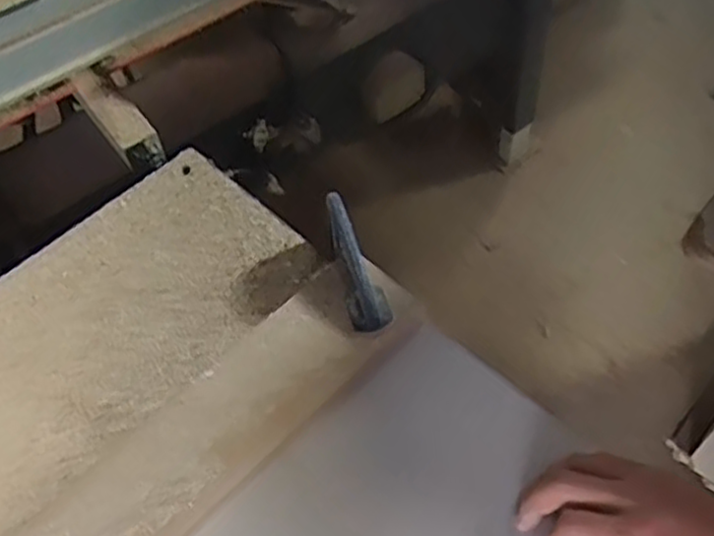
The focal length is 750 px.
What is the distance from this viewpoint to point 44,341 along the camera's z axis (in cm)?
67.4

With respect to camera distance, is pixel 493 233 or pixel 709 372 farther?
pixel 493 233

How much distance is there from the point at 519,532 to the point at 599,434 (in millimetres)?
1043

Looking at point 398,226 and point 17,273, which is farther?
point 398,226

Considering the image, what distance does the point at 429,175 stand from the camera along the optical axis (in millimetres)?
1978

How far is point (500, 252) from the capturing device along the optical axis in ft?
5.78

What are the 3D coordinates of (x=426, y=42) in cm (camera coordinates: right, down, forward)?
(15.8, -50.8, 170.2)

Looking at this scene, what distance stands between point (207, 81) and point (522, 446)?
2.664ft

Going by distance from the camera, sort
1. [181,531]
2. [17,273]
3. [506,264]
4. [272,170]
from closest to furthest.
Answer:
[181,531] < [17,273] < [272,170] < [506,264]

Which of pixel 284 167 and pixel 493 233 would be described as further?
pixel 493 233

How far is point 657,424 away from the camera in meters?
1.48

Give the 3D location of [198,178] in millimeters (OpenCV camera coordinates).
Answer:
(-166, -93, 788)

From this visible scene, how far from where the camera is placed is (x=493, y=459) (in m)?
0.57

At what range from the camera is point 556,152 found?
74.43 inches

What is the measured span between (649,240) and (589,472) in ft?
4.33

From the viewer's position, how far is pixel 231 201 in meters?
0.77

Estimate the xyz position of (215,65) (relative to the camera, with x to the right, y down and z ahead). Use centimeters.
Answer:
(-21.9, -31.2, 116.1)

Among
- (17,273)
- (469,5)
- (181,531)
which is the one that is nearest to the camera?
(181,531)

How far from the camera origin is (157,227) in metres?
0.75

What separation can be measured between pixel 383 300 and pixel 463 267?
43.52 inches

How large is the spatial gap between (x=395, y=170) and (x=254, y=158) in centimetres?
75.3

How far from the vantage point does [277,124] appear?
4.237 feet
